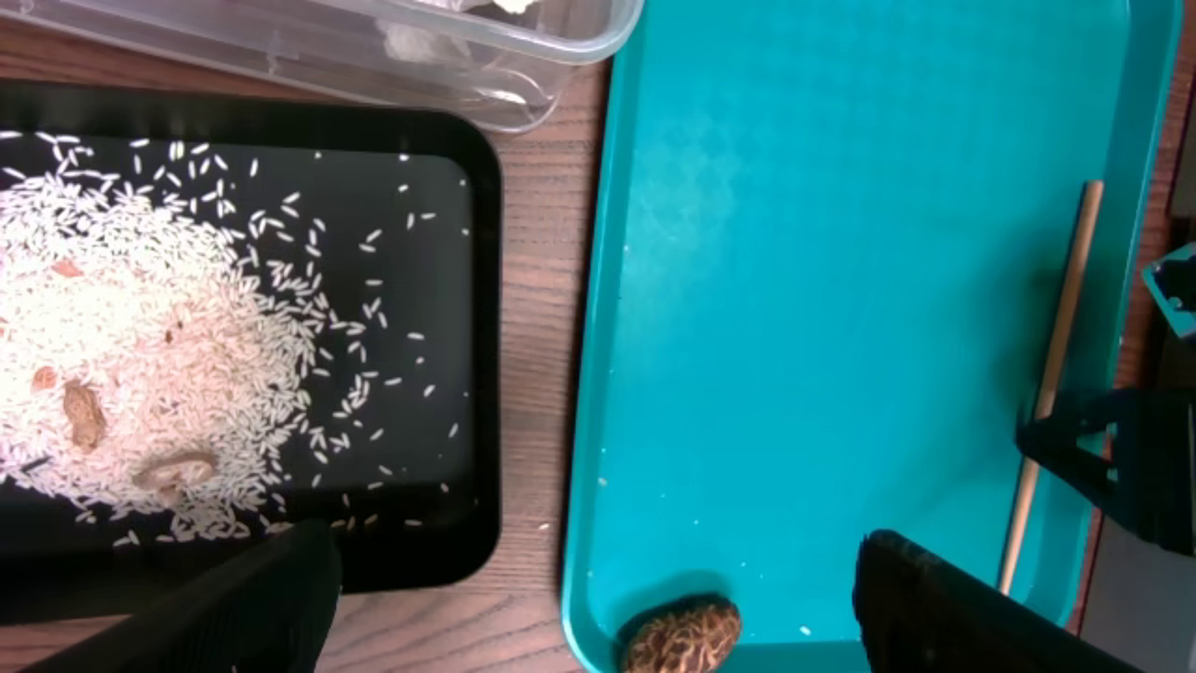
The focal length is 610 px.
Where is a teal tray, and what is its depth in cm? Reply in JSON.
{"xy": [862, 141], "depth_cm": 30.5}
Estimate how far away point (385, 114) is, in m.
0.223
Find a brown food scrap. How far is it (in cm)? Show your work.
Pixel: (81, 402)
Endpoints: (76, 379), (93, 448)
Apparent size = √((93 - 76)² + (448 - 379)²) = 71 px
Physical size ≈ 2.8 cm
Depth = focal length × physical size / apparent size = 610 × 2.8 / 71 = 24.1 cm
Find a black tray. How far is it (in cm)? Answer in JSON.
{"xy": [68, 578], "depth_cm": 24.0}
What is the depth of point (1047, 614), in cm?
35.3
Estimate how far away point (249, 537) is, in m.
0.259
